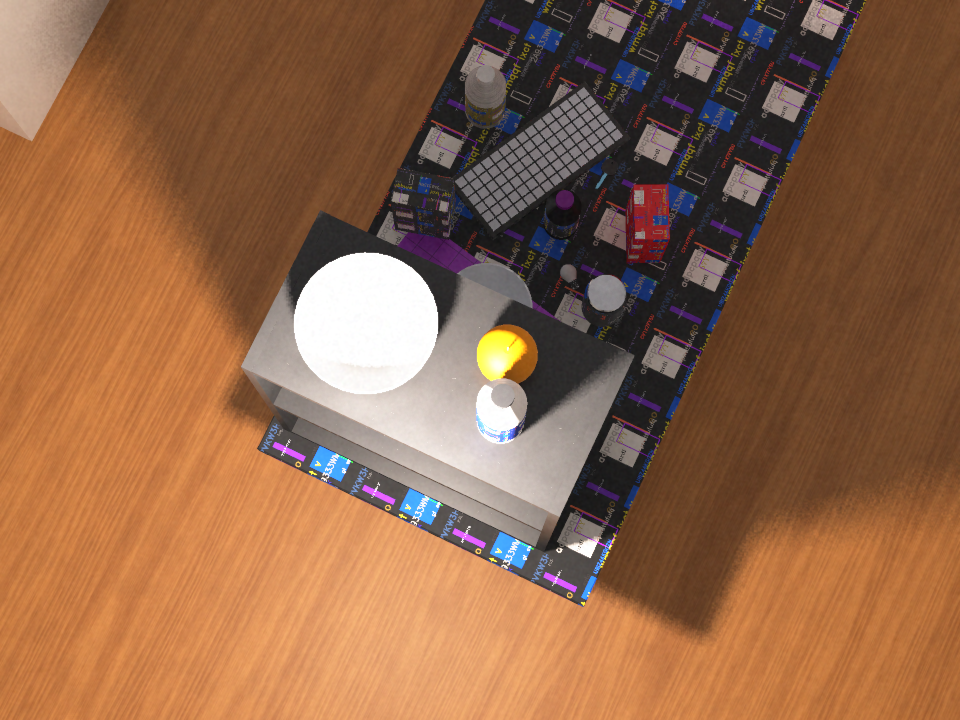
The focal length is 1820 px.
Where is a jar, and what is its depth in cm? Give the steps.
Pixel: (604, 300)
Edges: (585, 293), (623, 307)
Size in the image = sqrt((623 - 585)^2 + (307 - 293)^2) = 40 px
Physical size: about 6.8 cm
Depth = focal length * physical size / size in the image = 1820 * 6.8 / 40 = 309.4 cm
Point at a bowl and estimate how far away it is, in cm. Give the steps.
Pixel: (366, 323)
Edges: (294, 323), (437, 323)
Size in the image = 437 - 294 = 143 px
Physical size: about 19.4 cm
Depth = focal length * physical size / size in the image = 1820 * 19.4 / 143 = 246.9 cm
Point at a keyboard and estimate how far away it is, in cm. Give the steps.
Pixel: (539, 160)
Edges: (469, 210), (607, 109)
Size in the image = sqrt((607 - 469)^2 + (210 - 109)^2) = 171 px
Physical size: about 30.0 cm
Depth = focal length * physical size / size in the image = 1820 * 30.0 / 171 = 319.3 cm
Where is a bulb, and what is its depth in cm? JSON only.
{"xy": [569, 275], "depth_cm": 309.3}
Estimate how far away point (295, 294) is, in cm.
252.4
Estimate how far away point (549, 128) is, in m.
3.154
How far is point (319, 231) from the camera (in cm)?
254.1
